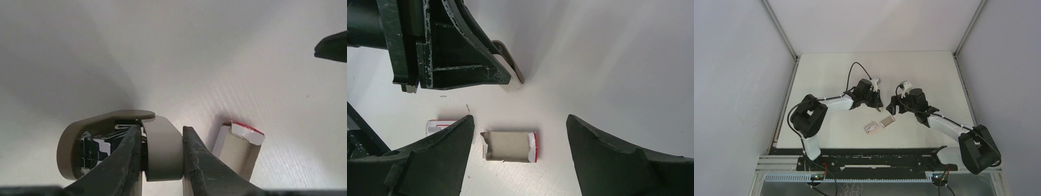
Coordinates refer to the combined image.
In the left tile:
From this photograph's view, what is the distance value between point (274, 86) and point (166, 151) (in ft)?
0.500

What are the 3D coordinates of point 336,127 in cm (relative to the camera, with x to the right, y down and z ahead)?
(16.0, 2.9, 29.7)

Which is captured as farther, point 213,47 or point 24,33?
point 213,47

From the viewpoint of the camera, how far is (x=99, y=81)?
0.571ft

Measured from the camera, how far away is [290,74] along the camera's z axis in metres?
0.254

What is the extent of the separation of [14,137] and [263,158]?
188 mm

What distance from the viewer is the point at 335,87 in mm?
289

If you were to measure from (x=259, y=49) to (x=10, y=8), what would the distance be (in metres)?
0.171

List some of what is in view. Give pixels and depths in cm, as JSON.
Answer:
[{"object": "small beige-pink stapler", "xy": [164, 154], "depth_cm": 12.3}]

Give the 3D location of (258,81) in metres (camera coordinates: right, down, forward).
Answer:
(0.067, -0.013, 0.237)

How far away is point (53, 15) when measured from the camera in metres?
0.157

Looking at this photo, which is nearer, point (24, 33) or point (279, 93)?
point (24, 33)

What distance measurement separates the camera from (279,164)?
0.860 feet

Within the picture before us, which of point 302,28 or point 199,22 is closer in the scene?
point 199,22

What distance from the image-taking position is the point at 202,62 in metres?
0.209

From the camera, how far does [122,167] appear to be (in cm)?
9.3

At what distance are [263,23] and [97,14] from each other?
5.08 inches

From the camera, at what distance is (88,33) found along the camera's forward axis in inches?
6.60
